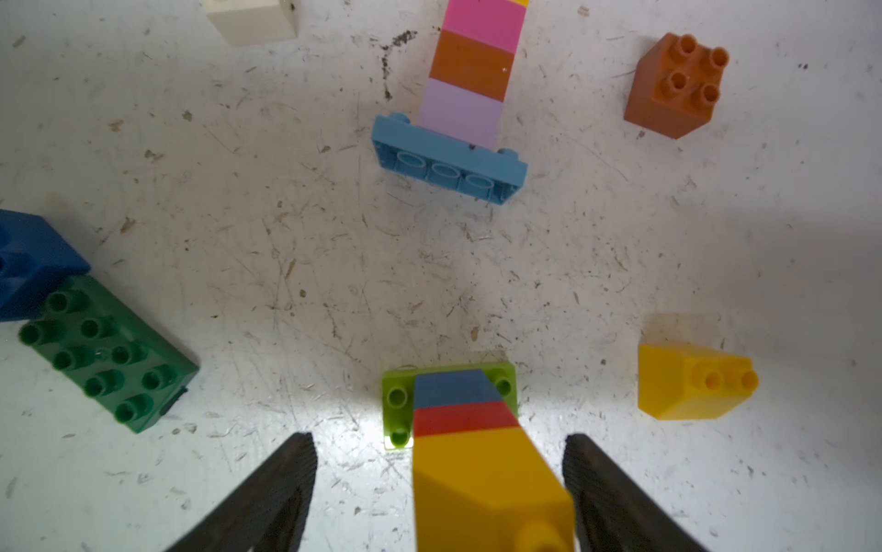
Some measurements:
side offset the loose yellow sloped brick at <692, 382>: right by 107 millimeters
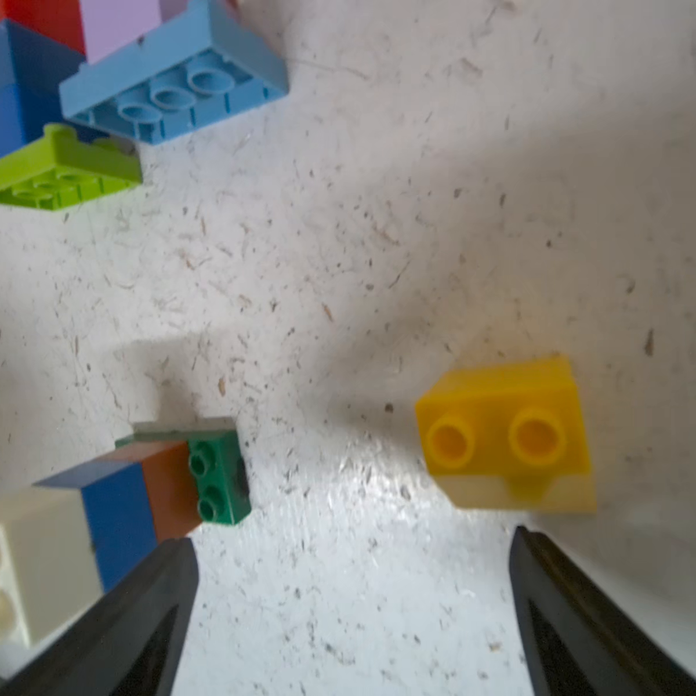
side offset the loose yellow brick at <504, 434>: right by 31 millimeters
